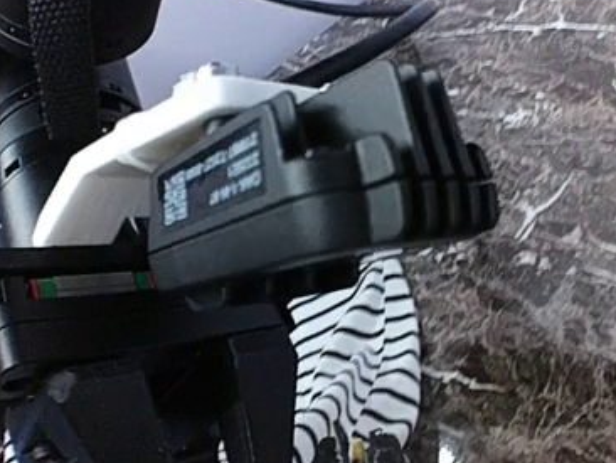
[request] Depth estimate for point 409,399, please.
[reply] 12.9 in.
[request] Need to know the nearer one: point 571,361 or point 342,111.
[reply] Point 342,111.
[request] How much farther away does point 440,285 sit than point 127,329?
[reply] 10.6 in.
